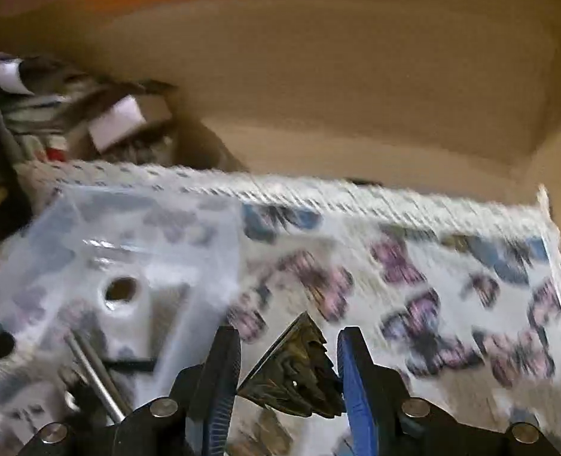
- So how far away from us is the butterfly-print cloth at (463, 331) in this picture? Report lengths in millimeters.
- Around 256 millimeters.
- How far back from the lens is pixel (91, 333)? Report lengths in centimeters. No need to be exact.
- About 26 centimeters from the camera.
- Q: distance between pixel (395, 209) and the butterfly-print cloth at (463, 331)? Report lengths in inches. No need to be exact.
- My estimate is 6 inches.
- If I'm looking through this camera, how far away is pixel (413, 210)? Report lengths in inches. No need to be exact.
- It's 14 inches away.
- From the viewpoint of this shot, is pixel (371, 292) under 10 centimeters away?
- no
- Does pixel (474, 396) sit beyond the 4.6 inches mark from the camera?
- yes
